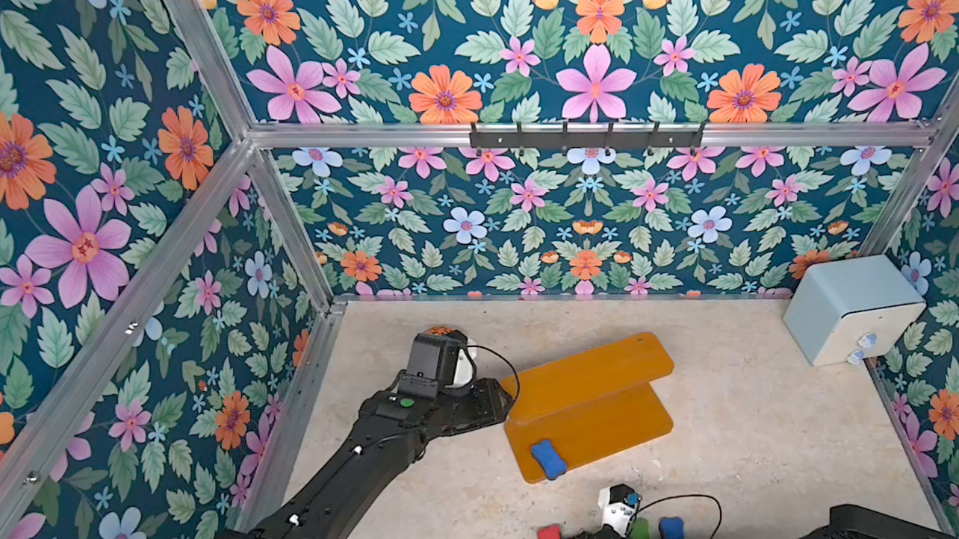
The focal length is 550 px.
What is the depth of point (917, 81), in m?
0.895
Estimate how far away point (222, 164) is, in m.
0.893
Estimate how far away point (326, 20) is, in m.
0.825
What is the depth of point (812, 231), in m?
1.135
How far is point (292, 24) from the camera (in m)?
0.826
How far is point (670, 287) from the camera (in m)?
1.249
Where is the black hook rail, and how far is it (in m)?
(520, 139), 0.936 m
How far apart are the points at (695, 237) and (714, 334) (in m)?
0.210
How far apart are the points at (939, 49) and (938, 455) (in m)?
0.681
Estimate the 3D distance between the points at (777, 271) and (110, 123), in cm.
119.0
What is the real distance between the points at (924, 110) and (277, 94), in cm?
109.4
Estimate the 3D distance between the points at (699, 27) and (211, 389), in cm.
96.4
